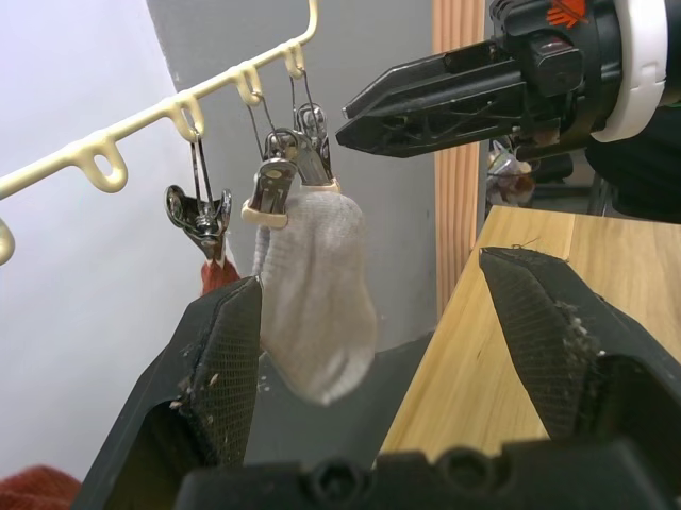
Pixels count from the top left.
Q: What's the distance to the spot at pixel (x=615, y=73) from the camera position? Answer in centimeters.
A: 13.8
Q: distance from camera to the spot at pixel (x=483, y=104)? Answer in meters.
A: 0.145
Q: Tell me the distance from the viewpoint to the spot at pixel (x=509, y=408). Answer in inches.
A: 12.5
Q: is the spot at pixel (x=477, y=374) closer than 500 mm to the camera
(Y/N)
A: Y.
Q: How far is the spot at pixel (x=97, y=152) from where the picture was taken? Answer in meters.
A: 0.143
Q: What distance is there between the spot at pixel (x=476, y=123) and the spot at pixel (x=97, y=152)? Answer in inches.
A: 5.2
